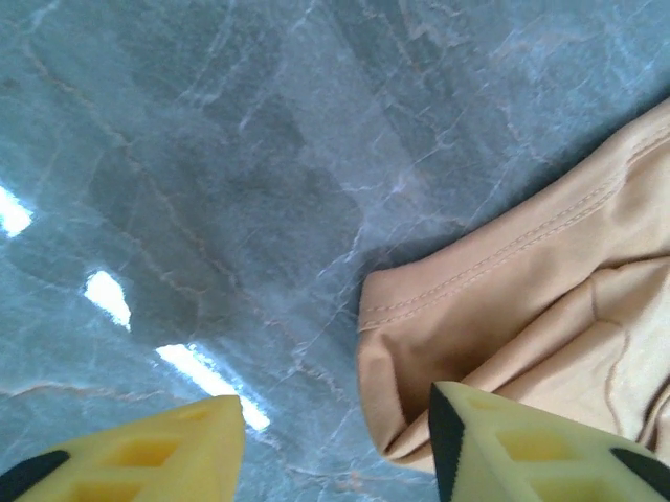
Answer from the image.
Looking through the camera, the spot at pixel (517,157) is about 11.1cm away.
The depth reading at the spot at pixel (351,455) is 13.8cm.
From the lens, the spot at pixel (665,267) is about 12.9cm away.
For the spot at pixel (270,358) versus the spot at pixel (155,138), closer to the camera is the spot at pixel (155,138).
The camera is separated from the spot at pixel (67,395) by 10.2cm.
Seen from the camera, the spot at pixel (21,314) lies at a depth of 9.2cm.
